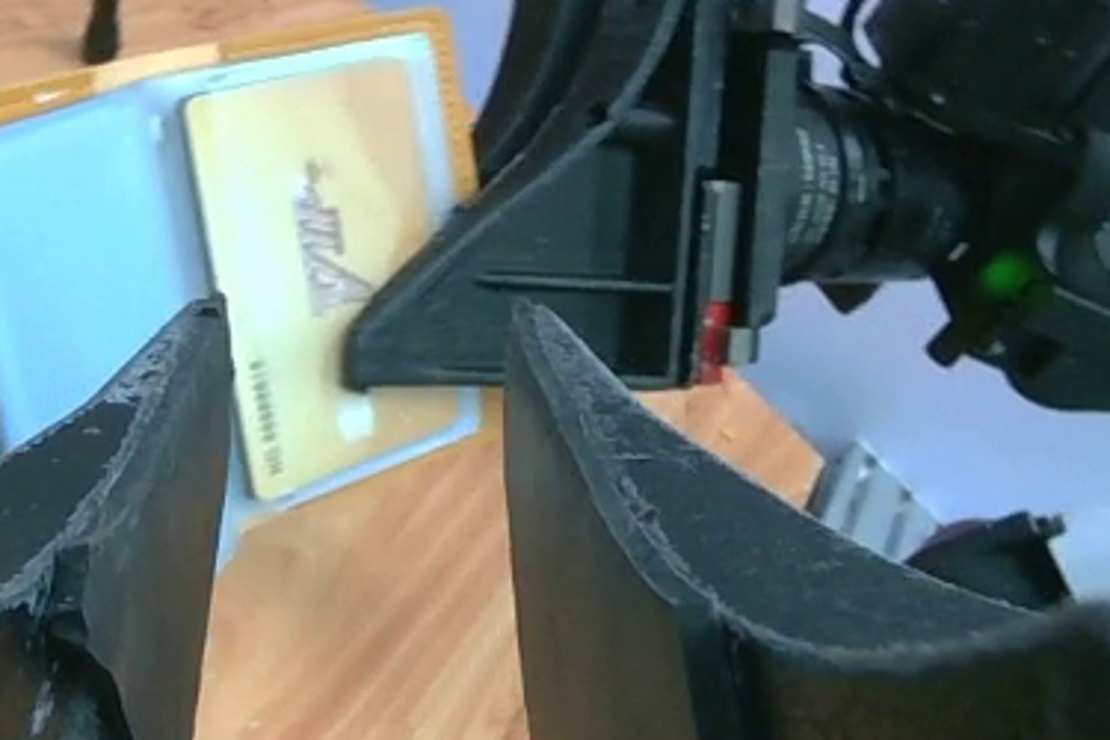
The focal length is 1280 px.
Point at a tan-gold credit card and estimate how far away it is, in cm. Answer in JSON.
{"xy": [309, 152], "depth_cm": 26.7}
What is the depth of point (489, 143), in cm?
31.3
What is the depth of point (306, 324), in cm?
26.7
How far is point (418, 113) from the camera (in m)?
0.285
